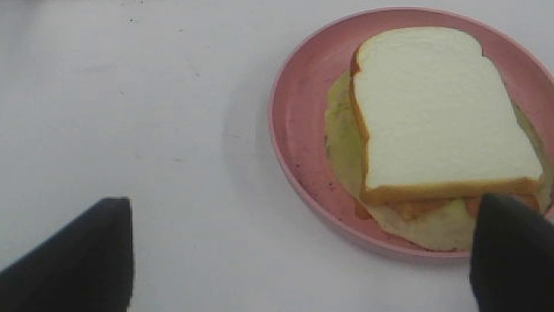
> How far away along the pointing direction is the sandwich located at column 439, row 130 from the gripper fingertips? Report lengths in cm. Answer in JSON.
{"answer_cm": 23.1}
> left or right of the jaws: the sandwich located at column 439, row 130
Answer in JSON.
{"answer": "right"}
